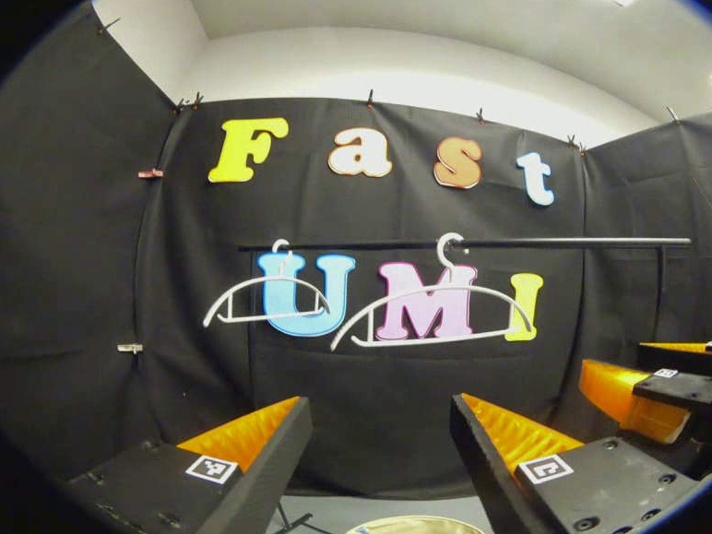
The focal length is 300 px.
Query: How far does the spot at [471, 137] sit from the spot at [147, 243]? In cm, please.
Result: 141.5
Query: How far back is the spot at [471, 137] relative to the spot at [147, 243], as seen by the camera? In cm, please.
Result: 15.4
Query: How much distance lies between the spot at [376, 182] and the spot at [287, 102], point to point? In cm, please.
Result: 57.1
Query: Tell me the distance between the spot at [151, 294] and the spot at [433, 381]. In cm, please.
Result: 114.0
Query: the depth at the spot at [267, 164]? In cm, please.
Result: 102.3
Query: Tell me the distance between the camera and the spot at [287, 102]. In cm, please.
Result: 104.9
